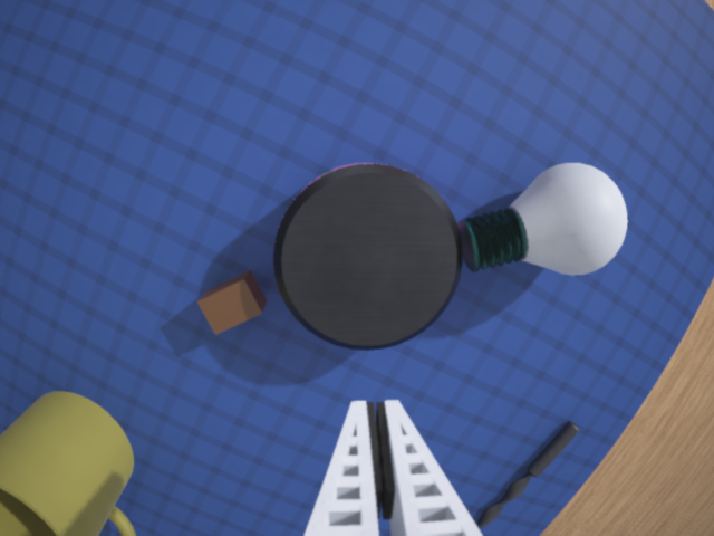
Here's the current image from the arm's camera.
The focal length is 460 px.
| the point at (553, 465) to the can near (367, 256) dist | 20.9 cm. |
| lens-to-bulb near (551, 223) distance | 18.7 cm. |
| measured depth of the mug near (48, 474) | 17.3 cm. |
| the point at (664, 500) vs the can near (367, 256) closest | The can near (367, 256). |
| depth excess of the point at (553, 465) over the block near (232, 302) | 6.4 cm. |
